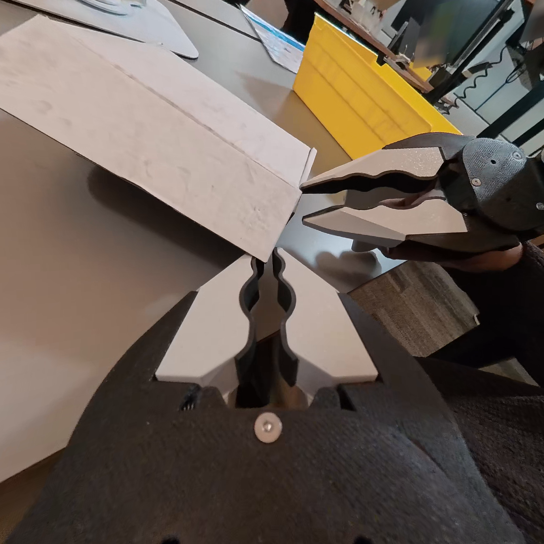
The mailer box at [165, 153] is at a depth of 0.110m.
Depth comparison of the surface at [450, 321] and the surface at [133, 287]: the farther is the surface at [450, 321].
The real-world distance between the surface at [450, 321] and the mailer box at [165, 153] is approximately 2.105m.
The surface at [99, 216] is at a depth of 0.146m.
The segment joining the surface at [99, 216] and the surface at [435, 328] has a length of 1.895m.
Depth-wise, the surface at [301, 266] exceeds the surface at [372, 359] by 0.044m.
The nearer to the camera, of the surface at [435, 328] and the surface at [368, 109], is the surface at [368, 109].
